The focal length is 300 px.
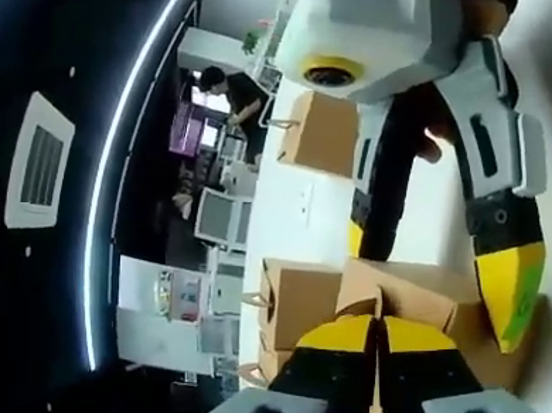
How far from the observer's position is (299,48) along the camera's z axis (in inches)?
4.17

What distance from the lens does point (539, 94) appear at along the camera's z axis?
12.5cm

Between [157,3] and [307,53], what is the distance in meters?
4.87

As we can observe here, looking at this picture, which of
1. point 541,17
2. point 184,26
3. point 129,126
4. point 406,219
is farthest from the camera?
point 184,26

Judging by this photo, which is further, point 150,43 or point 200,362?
point 200,362

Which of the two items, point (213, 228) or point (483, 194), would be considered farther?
point (213, 228)

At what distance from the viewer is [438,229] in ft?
0.69

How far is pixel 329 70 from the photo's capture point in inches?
4.38

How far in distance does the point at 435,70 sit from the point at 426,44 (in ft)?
0.05

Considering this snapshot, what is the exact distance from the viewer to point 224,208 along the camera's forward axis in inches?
105.10

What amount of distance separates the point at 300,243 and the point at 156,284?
12.369 feet

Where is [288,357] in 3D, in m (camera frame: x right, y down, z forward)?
(0.003, 0.166, 0.304)

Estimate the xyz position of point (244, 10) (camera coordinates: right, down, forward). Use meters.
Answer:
(-0.912, -3.772, 5.037)

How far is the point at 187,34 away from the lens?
203.10 inches

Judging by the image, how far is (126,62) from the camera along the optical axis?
11.283 ft

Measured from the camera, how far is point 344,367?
0.07 meters

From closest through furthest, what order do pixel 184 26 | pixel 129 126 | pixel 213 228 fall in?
pixel 213 228, pixel 129 126, pixel 184 26

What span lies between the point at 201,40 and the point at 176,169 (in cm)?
254.3

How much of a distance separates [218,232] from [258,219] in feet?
5.66

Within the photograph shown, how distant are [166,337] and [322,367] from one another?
5.54 meters

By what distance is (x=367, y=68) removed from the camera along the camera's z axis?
0.355 feet

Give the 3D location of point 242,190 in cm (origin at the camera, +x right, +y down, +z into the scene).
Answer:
(-33.5, -15.5, 297.7)

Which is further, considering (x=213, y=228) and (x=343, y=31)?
(x=213, y=228)
